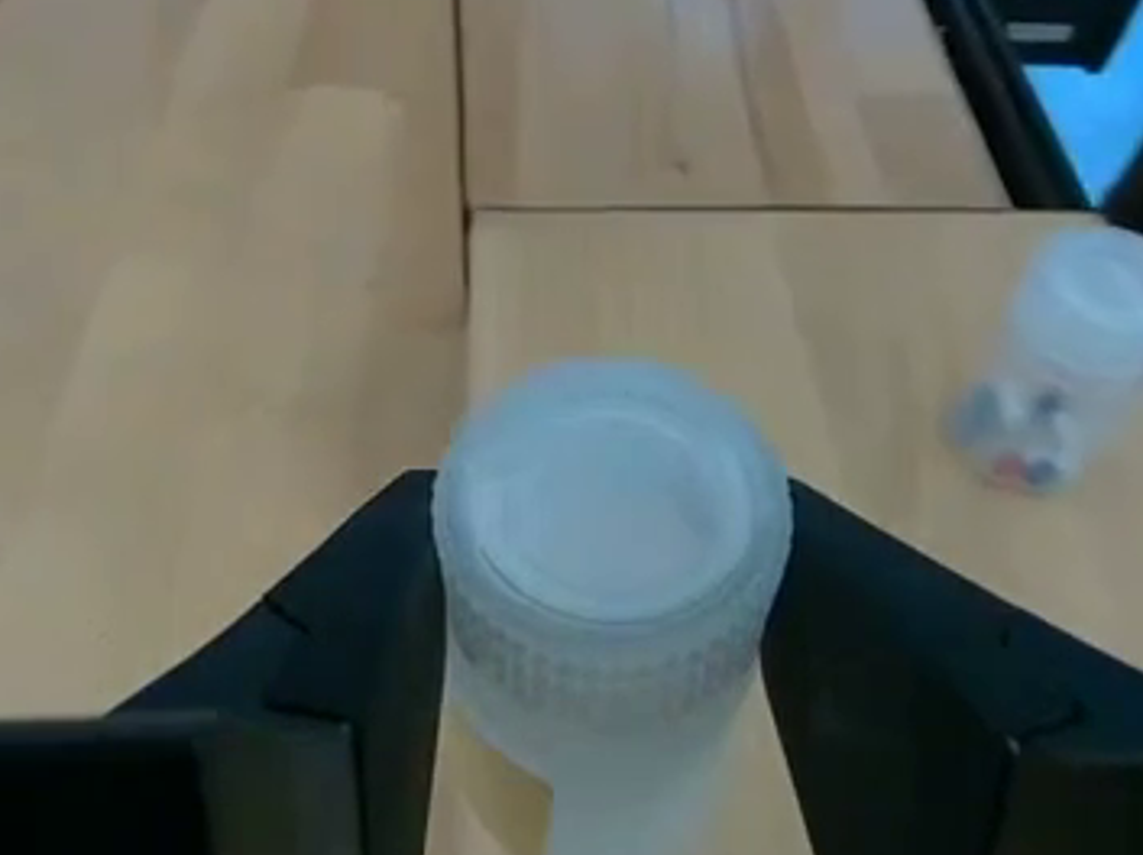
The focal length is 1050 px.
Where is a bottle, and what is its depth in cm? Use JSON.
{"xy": [1102, 302], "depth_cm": 22.1}
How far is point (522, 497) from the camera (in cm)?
9.4
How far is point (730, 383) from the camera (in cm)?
28.2
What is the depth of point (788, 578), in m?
0.092
